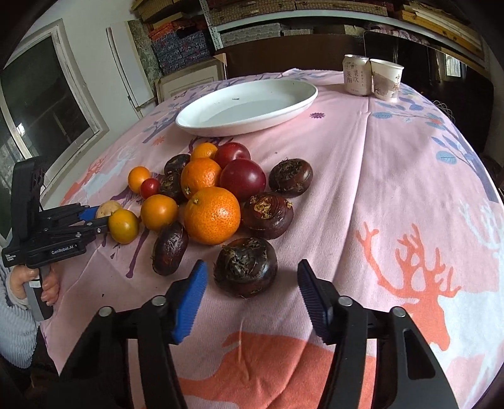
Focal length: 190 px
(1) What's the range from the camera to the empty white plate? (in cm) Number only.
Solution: 22.0
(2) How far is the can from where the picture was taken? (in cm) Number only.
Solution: 27.3
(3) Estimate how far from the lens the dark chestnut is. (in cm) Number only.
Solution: 11.3
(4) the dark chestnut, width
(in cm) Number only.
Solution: 3.9
